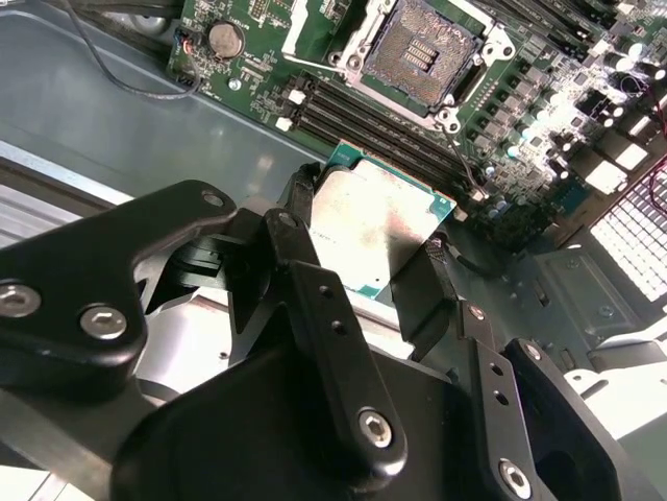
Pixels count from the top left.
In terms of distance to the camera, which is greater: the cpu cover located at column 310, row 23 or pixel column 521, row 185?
It would be pixel column 521, row 185.

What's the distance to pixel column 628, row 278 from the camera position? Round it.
Its depth is about 25 centimeters.

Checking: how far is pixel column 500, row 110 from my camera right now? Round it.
28 centimeters.

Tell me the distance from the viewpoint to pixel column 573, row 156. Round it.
30 centimeters.

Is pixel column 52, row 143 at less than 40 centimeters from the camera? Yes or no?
yes

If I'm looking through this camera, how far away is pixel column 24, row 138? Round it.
I'd estimate 16 centimeters.

